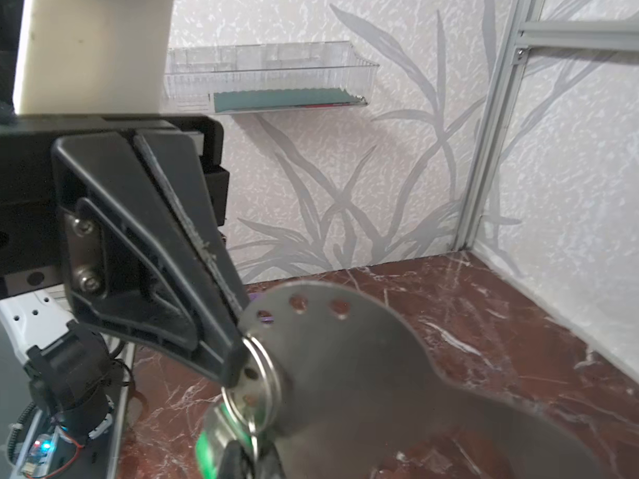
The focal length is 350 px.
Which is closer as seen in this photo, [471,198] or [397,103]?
[397,103]

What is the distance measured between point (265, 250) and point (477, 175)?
18.44 inches

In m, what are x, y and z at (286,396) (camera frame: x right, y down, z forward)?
(-0.009, 0.038, 0.088)

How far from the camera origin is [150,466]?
393mm

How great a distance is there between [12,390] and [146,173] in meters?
0.591

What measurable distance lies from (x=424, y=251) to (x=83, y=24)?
0.873m

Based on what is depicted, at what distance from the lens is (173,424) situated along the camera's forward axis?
0.441m

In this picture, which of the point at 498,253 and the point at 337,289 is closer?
the point at 337,289

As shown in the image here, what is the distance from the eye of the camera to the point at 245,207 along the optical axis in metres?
0.708

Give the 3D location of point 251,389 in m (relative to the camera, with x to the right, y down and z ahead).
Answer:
(-0.018, 0.036, 0.087)

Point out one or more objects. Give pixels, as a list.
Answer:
- keyring (275, 383)
- green-tagged key (207, 451)

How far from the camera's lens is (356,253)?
0.849m

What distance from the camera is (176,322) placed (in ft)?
0.323

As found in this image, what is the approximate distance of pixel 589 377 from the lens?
0.582 metres

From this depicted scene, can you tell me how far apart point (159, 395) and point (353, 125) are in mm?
563

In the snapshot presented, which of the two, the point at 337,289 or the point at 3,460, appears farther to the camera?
the point at 3,460

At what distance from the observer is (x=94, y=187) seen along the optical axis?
87mm

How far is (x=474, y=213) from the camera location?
0.867m
